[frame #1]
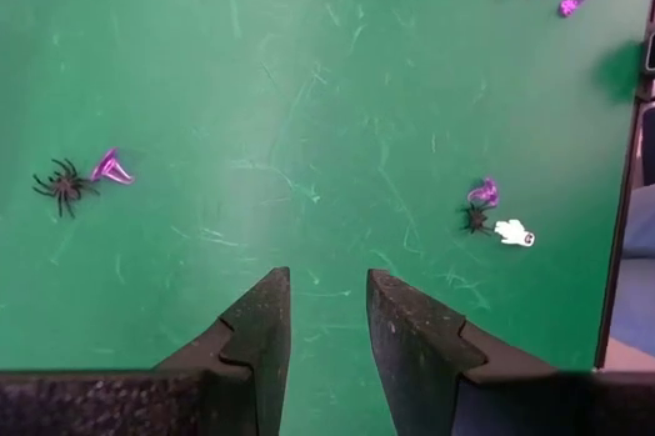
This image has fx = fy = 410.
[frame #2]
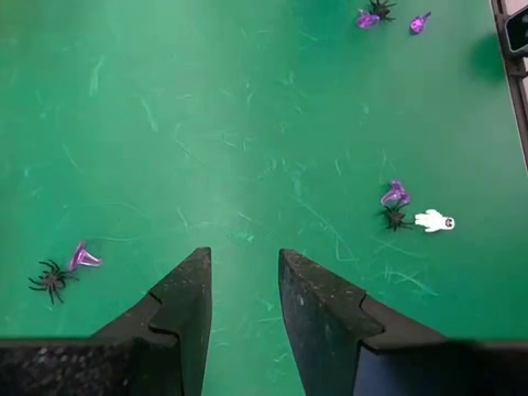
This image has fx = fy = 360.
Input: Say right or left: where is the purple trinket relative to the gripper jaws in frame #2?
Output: left
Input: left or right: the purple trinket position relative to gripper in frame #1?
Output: right
